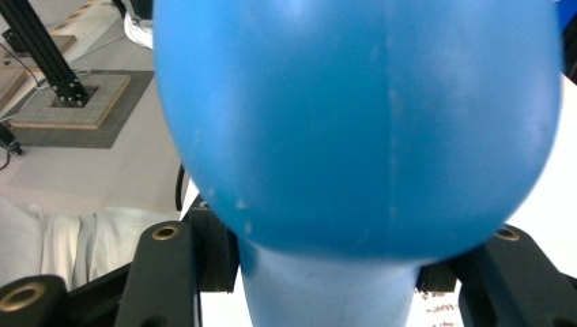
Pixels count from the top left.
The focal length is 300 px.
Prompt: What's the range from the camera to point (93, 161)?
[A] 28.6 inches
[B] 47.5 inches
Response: [B] 47.5 inches

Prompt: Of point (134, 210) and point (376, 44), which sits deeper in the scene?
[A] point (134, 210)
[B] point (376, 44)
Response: [A] point (134, 210)

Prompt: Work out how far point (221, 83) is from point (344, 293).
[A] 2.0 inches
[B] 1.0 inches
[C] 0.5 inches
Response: [A] 2.0 inches

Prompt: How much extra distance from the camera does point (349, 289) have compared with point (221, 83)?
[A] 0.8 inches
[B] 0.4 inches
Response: [A] 0.8 inches

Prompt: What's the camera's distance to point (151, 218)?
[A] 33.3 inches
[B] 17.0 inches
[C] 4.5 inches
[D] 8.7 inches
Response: [B] 17.0 inches

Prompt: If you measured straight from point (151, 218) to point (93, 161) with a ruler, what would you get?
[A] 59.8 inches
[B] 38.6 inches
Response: [B] 38.6 inches

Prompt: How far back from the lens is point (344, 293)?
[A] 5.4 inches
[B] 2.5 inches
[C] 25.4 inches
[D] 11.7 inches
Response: [B] 2.5 inches

